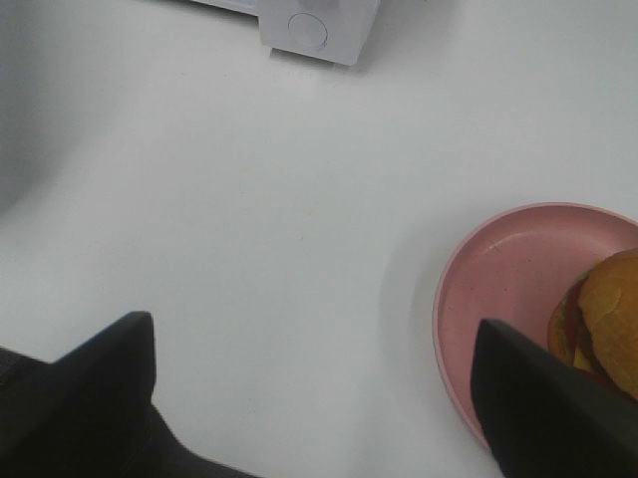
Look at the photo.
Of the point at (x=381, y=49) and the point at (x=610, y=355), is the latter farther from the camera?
No.
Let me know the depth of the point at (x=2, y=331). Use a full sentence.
In camera coordinates, the point at (x=2, y=331) has a depth of 35 cm.
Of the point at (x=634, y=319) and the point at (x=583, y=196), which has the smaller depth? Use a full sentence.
Comparing the point at (x=634, y=319) with the point at (x=583, y=196), the nearer to the camera is the point at (x=634, y=319).
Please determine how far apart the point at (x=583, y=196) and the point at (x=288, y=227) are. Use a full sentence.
The estimated distance from the point at (x=288, y=227) to the point at (x=583, y=196) is 24 cm.
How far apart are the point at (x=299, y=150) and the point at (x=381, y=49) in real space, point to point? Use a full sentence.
The direct distance between the point at (x=299, y=150) and the point at (x=381, y=49) works out to 14 cm.
